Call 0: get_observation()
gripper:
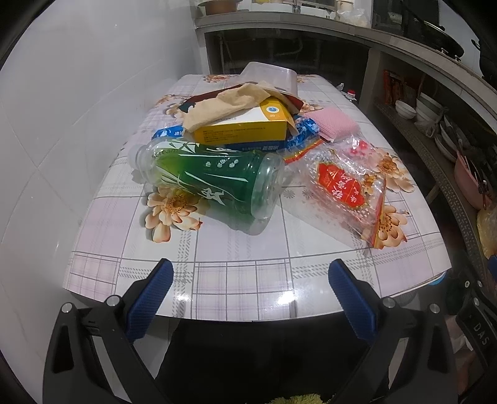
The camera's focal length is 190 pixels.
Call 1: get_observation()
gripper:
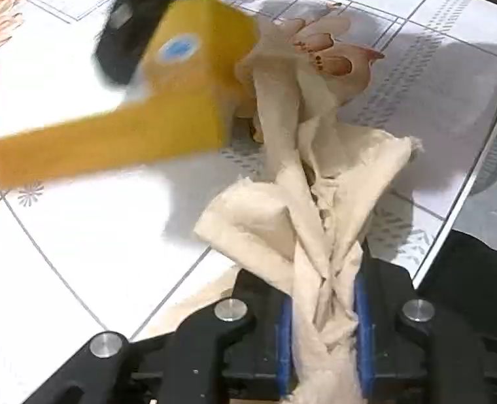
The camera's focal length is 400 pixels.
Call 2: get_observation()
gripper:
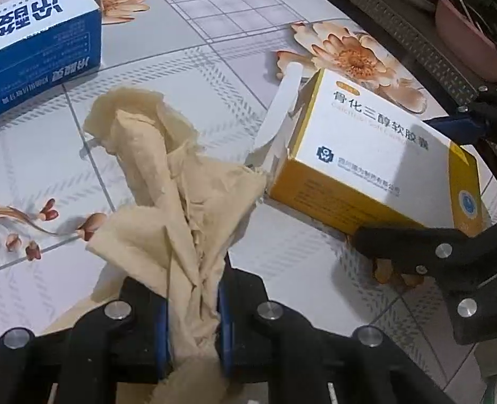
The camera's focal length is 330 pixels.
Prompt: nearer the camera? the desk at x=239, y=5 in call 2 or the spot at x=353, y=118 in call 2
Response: Closer: the spot at x=353, y=118 in call 2

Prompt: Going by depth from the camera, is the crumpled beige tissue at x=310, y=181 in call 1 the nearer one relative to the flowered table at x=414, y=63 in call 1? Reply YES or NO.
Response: YES

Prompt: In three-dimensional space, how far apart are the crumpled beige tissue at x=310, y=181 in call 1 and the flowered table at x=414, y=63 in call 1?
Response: Somewhere around 3.5 inches.

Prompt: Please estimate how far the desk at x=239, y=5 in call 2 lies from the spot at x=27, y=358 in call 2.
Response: About 10.6 inches apart.

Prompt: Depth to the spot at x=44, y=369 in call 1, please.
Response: Looks like 4.6 inches.

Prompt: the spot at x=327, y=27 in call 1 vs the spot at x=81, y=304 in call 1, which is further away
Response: Looks like the spot at x=327, y=27 in call 1.

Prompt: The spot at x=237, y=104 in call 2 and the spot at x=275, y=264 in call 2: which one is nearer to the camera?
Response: Pretty sure it's the spot at x=275, y=264 in call 2.

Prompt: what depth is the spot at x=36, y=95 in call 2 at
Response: 5.7 inches, roughly.

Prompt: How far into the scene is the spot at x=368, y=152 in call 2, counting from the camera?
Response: About 5.6 inches.

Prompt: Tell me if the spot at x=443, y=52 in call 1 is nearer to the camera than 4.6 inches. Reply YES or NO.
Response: NO

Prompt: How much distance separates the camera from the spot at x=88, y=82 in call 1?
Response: I'd estimate 7.6 inches.

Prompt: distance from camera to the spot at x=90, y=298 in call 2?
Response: Estimated at 4.3 inches.

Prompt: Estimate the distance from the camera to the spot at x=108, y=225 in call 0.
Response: The spot at x=108, y=225 in call 0 sits about 8.5 inches away.

